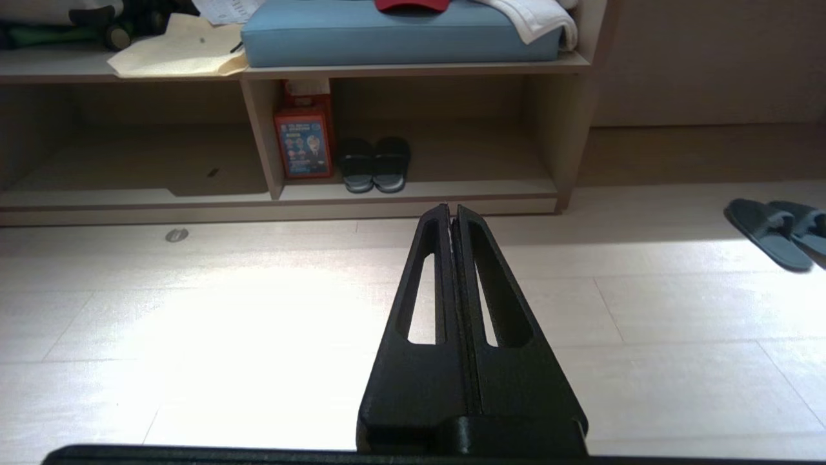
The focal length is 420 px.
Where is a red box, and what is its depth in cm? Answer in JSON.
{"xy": [299, 121], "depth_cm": 112.6}
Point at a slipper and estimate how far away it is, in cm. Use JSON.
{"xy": [764, 223], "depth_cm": 110.3}
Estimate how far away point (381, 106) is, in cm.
150.7
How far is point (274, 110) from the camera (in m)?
1.122
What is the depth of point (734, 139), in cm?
154.0
